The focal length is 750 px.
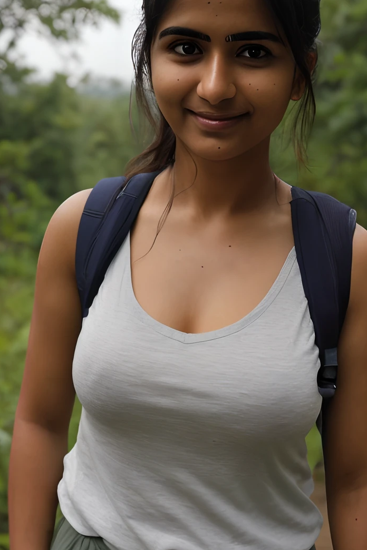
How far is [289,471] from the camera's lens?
128cm

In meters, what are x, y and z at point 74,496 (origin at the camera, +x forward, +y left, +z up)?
(1.36, 0.20, -0.40)

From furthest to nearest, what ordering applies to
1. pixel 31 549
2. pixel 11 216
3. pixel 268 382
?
pixel 11 216, pixel 31 549, pixel 268 382

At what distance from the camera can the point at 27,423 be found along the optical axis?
1513mm

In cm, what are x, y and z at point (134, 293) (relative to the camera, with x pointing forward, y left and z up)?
(127, 8, -3)

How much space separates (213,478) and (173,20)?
0.75 meters

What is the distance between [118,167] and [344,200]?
2.59 m

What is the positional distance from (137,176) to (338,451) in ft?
2.08

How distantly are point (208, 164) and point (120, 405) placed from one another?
463 mm

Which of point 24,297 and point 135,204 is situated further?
point 24,297

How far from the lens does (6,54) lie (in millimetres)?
6668

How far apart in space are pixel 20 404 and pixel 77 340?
22cm

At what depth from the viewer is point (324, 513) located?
3.90 meters

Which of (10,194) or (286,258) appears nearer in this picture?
(286,258)

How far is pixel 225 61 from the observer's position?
121 centimetres

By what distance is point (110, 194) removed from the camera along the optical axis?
54.0 inches

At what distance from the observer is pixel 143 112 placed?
1538mm

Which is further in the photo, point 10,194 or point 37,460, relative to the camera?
point 10,194

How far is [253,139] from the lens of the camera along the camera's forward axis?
1.26m

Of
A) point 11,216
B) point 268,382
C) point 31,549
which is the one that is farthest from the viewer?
point 11,216

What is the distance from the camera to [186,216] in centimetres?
139

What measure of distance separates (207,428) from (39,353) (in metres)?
0.41

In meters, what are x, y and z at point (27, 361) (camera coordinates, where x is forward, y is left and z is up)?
(1.50, 0.31, -0.17)
